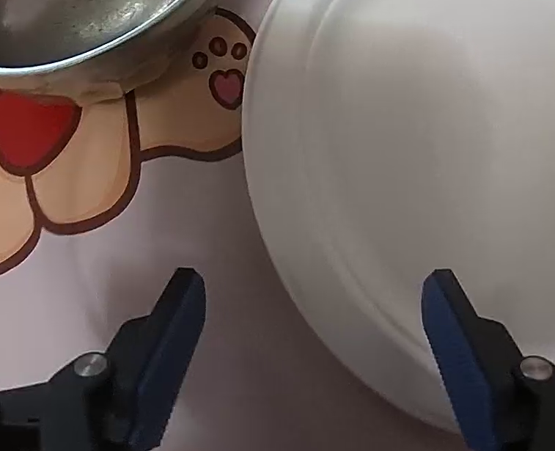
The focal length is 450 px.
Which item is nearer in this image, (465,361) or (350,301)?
(465,361)

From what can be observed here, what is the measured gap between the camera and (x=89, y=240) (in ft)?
0.489

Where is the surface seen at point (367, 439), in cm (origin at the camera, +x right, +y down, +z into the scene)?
(2.9, 7.4, 14.1)

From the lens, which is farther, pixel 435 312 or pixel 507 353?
pixel 435 312

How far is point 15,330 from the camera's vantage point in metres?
0.142

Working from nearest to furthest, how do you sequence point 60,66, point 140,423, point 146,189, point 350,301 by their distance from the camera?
point 140,423 → point 60,66 → point 350,301 → point 146,189

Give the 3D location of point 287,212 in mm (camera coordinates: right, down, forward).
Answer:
(3, -4, 135)

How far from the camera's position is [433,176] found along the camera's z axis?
0.158 m

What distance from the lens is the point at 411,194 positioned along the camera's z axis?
0.156 meters

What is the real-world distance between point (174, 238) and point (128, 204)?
0.068 ft

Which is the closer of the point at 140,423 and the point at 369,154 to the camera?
the point at 140,423

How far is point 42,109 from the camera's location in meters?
0.157

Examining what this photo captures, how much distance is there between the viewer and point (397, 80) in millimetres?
163

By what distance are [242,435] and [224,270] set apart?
0.186 ft

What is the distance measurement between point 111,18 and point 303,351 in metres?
0.126

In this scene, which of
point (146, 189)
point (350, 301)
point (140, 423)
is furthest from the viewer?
point (146, 189)

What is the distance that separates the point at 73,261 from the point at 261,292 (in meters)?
0.067

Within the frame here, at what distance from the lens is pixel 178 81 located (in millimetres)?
161

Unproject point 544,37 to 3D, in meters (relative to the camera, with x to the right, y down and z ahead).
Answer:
(0.124, -0.084, 0.169)

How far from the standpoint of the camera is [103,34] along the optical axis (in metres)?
0.128

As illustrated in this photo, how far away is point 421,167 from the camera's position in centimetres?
15.8

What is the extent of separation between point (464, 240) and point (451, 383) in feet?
0.241

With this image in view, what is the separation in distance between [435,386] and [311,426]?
0.043 metres
